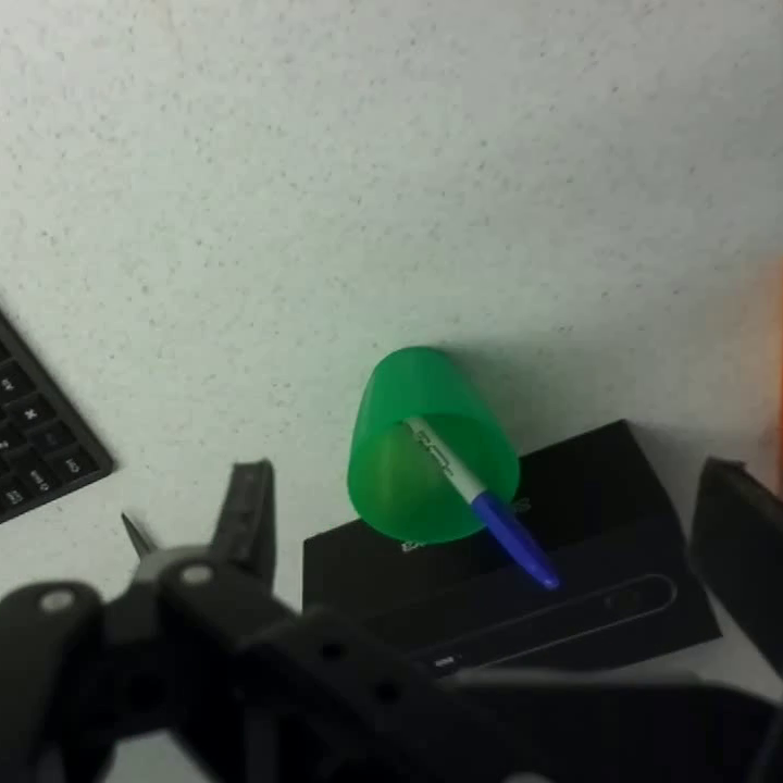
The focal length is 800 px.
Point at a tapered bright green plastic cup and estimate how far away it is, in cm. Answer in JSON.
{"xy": [407, 501], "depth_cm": 39.5}
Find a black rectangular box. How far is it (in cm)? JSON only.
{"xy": [446, 599], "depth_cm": 40.4}
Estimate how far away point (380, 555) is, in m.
0.445
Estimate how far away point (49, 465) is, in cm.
44.2
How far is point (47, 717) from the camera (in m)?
0.088
